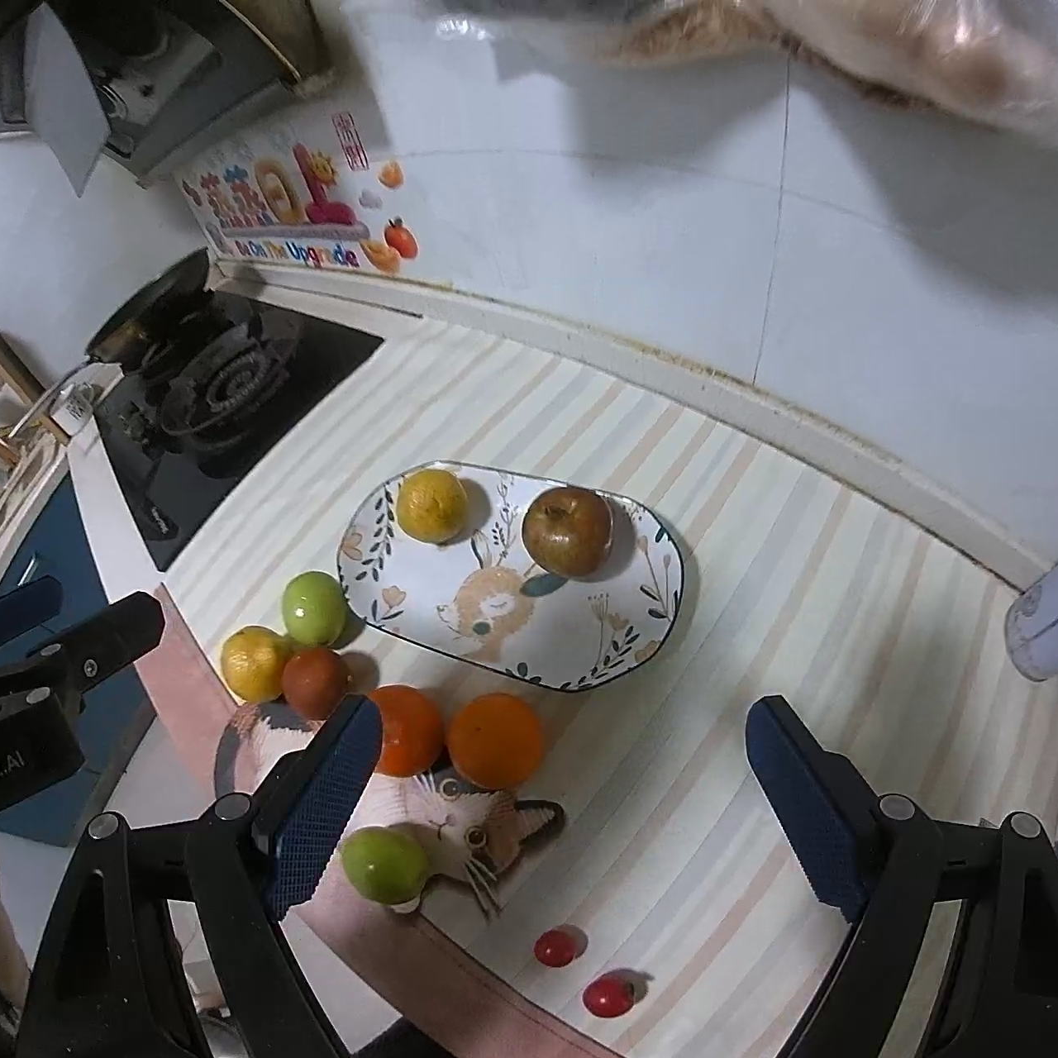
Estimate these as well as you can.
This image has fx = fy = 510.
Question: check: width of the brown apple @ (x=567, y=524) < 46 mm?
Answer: nope

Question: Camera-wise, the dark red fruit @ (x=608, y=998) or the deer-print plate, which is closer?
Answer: the dark red fruit

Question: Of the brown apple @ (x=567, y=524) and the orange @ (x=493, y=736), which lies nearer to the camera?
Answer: the orange

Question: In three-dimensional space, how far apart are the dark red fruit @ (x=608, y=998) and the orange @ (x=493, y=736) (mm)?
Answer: 186 mm

